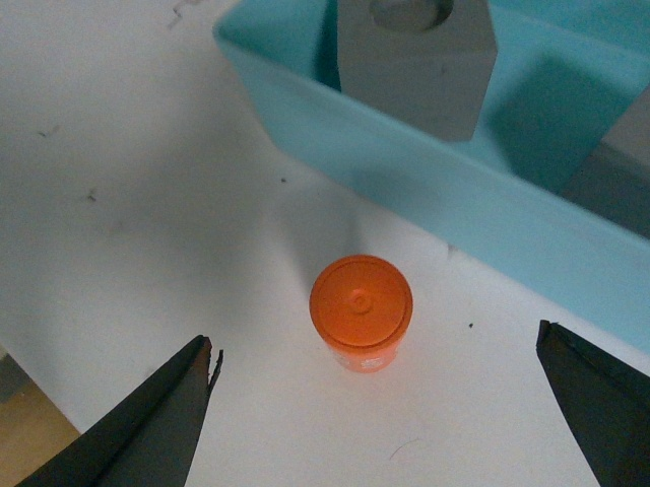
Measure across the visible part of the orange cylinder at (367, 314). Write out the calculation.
Actual span ≈ 4.5 cm
Edges: (312, 291), (405, 331)
Span in pixels = √((405 - 312)² + (331 - 291)²) = 101 px
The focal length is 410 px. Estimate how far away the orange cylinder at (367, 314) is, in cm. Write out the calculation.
Distance from the camera = focal length × actual span / span in pixels = 410 × 4.5 / 101 = 18.3 cm
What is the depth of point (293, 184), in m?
0.300
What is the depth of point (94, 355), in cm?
26.4
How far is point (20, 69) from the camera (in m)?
0.389
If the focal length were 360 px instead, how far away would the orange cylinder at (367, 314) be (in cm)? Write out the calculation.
Distance from the camera = focal length × actual span / span in pixels = 360 × 4.5 / 101 = 16.0 cm
